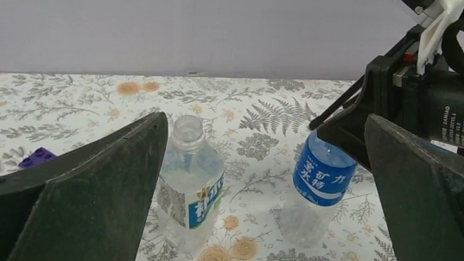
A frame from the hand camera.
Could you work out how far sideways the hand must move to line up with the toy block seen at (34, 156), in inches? Left by 11.0 inches.
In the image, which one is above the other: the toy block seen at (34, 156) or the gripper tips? The gripper tips.
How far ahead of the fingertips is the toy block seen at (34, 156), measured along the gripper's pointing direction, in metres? 0.104 metres.
